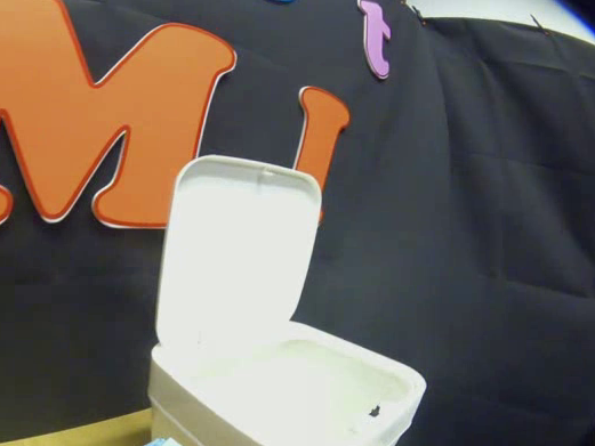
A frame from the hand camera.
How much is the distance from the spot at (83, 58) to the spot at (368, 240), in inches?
25.1 in
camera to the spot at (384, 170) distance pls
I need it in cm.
80.3 cm
